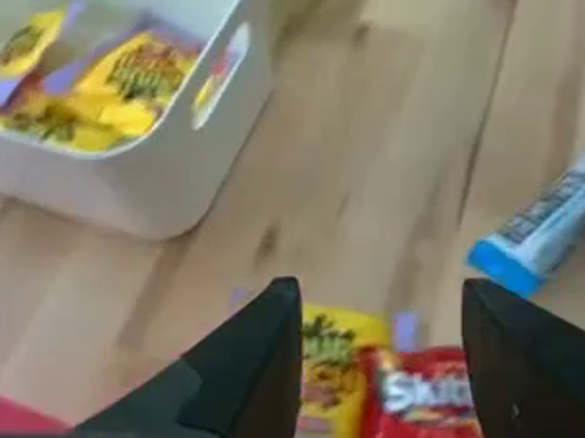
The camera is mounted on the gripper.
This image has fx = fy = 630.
nearer to lens (the point at 353,47 / the red packet) ... The red packet.
the yellow packet located at 331,362 z-depth ... 24.8cm.
